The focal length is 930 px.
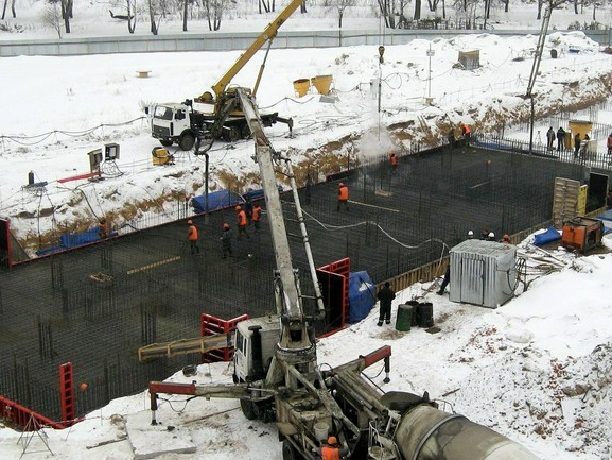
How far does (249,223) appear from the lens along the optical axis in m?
30.7

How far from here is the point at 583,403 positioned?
670 inches

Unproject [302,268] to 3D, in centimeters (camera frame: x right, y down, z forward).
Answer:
(-9, 108, 2645)

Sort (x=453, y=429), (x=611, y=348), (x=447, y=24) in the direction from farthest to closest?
1. (x=447, y=24)
2. (x=611, y=348)
3. (x=453, y=429)

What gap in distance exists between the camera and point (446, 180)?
3607 cm

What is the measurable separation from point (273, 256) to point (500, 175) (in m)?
12.6

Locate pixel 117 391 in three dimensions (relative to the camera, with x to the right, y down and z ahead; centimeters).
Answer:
(-395, 337, 1957)

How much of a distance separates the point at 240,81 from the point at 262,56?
669 centimetres

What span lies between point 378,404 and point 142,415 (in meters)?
5.23

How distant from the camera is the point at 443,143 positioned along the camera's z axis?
4193 cm

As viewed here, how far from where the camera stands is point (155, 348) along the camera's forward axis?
19.5 meters

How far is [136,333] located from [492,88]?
33157 millimetres

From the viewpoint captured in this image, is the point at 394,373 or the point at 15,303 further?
the point at 15,303

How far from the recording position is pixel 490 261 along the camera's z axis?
73.6ft

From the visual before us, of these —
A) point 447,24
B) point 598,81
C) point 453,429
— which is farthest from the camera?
point 447,24

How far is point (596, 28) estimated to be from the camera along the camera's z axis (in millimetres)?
79313

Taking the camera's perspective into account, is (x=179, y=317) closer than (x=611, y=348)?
No

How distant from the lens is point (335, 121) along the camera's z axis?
4282cm

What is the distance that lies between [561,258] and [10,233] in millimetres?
15626

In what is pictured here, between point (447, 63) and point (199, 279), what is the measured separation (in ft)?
115

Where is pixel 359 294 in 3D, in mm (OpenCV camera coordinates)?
(1308, 1594, 22913)

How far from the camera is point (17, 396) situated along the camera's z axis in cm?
1924

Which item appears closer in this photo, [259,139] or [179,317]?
[259,139]
